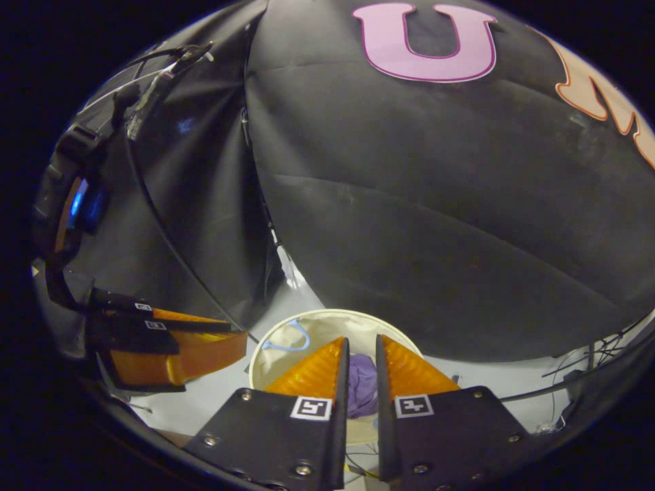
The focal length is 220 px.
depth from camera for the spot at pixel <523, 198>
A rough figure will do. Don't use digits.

twenty-seven centimetres

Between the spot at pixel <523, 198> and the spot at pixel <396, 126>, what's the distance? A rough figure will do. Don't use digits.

twenty-nine centimetres

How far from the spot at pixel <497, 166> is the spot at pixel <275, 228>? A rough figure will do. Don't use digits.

seventy-four centimetres

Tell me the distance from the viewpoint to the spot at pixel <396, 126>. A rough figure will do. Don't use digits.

thirty-five centimetres

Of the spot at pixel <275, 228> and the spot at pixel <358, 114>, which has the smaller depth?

the spot at pixel <358, 114>

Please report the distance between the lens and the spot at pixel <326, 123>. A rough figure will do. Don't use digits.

forty-four centimetres

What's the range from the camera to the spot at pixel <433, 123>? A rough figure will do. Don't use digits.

thirty centimetres

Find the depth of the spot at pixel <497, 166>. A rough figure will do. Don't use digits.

twenty-seven centimetres

